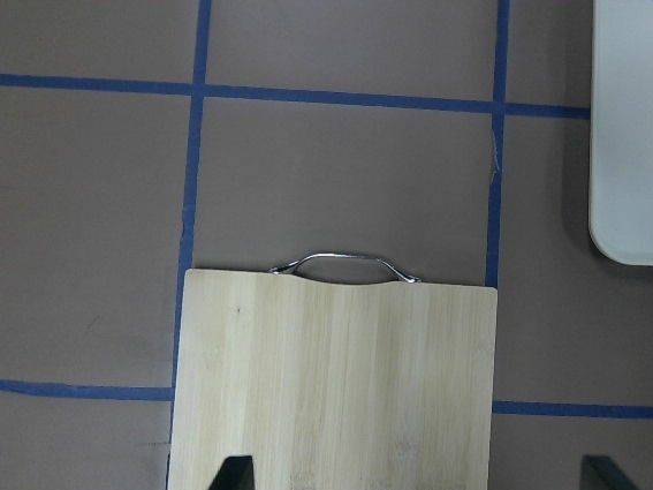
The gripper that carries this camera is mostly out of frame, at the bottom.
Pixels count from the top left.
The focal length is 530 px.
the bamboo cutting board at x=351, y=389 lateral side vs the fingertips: left
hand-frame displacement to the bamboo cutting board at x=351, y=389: left: 3.0 cm / down: 5.5 cm / forward: 24.4 cm
